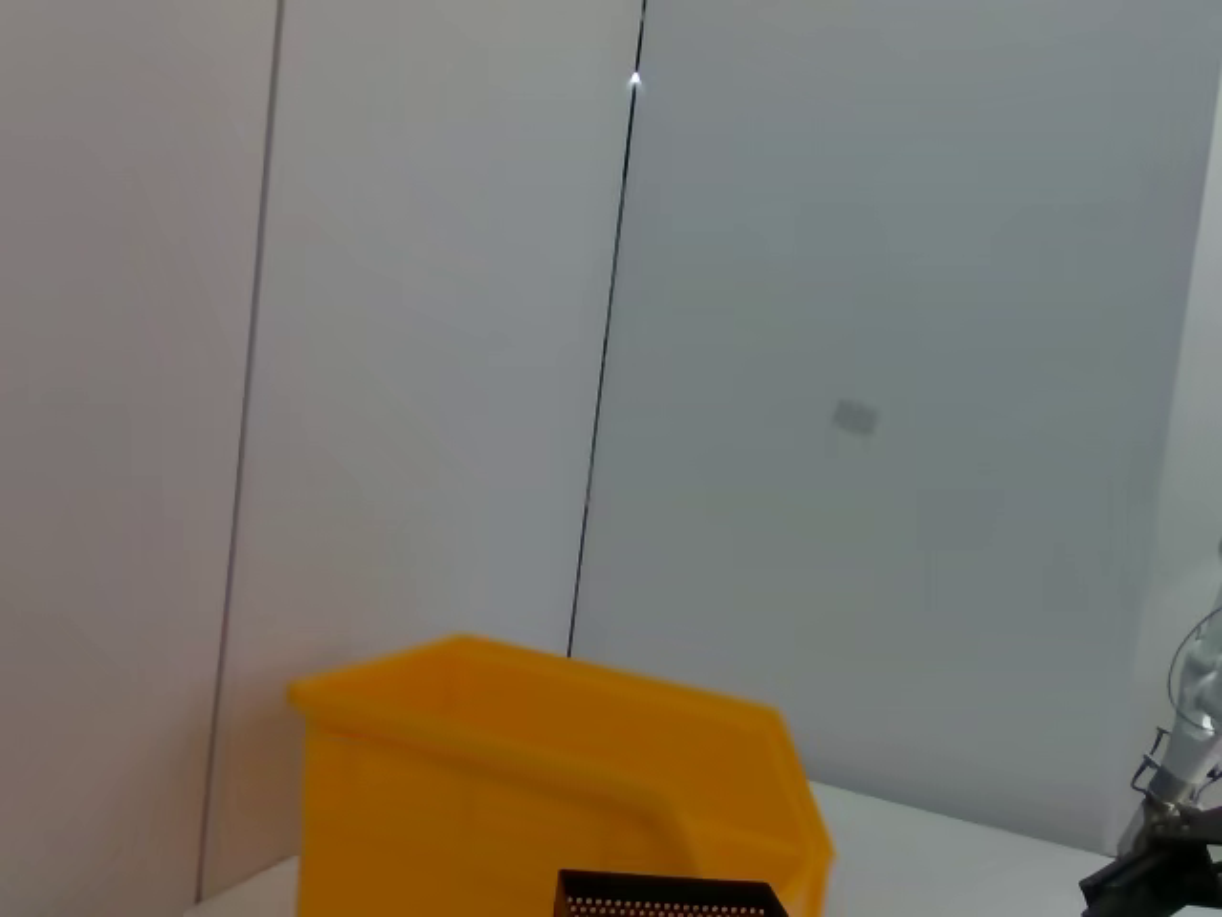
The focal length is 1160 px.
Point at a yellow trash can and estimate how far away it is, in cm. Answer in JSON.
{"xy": [556, 784], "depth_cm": 45.2}
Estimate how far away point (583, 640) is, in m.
0.920
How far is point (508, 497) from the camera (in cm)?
78.9
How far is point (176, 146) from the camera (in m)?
0.475
